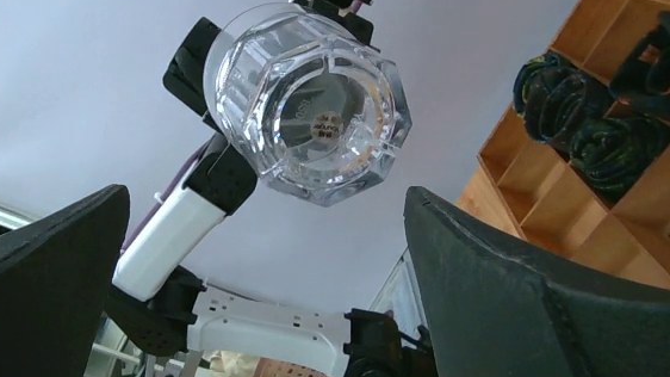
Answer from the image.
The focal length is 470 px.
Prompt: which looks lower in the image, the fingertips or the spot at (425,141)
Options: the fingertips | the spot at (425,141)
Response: the fingertips

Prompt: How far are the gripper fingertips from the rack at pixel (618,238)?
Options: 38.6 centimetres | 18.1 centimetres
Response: 38.6 centimetres

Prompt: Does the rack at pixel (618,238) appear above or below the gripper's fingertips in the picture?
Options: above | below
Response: below

